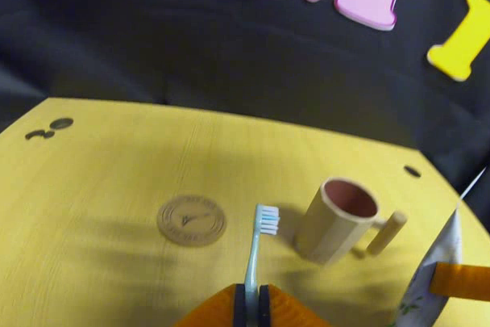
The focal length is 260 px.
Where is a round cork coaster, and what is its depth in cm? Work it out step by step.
Location: (191, 220)
Edge pixels: (156, 220), (226, 220)
Size in pixels = 226 − 156 = 70 px
True size ≈ 9.5 cm
Distance from the camera = focal length × true size / size in pixels = 260 × 9.5 / 70 = 35.3 cm
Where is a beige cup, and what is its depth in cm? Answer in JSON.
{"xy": [336, 220], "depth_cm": 25.4}
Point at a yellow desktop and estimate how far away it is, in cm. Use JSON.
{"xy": [62, 259], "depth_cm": 22.7}
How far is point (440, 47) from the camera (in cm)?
42.6
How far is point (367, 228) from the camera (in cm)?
25.8
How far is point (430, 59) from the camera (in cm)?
45.7
